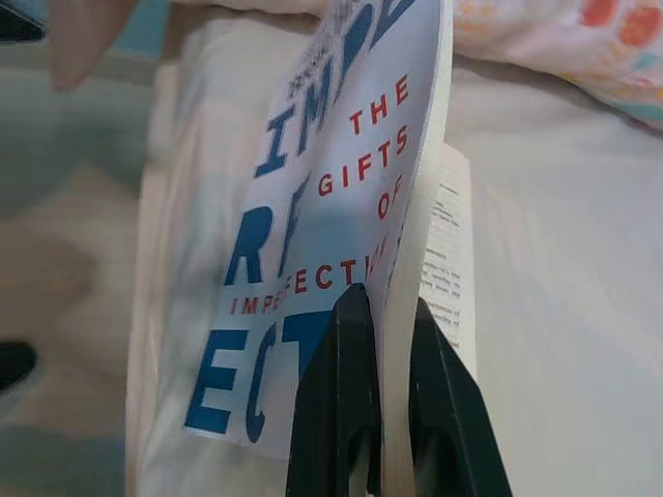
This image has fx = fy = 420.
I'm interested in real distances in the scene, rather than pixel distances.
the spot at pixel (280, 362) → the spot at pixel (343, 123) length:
83 mm
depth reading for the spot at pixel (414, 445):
69 mm
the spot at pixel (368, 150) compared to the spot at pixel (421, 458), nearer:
the spot at pixel (421, 458)
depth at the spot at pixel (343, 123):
144 mm
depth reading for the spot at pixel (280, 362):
140 mm
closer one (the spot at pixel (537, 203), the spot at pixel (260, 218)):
the spot at pixel (260, 218)
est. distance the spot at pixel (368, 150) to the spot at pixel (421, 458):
89 mm
